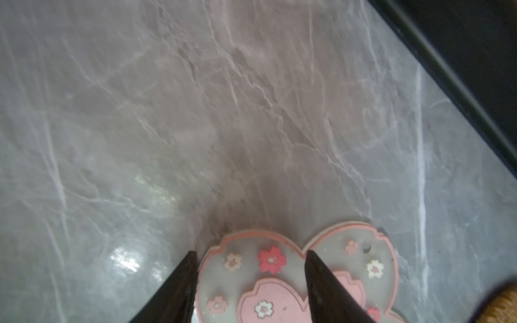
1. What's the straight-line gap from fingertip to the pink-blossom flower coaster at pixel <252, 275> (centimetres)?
1.3 cm.
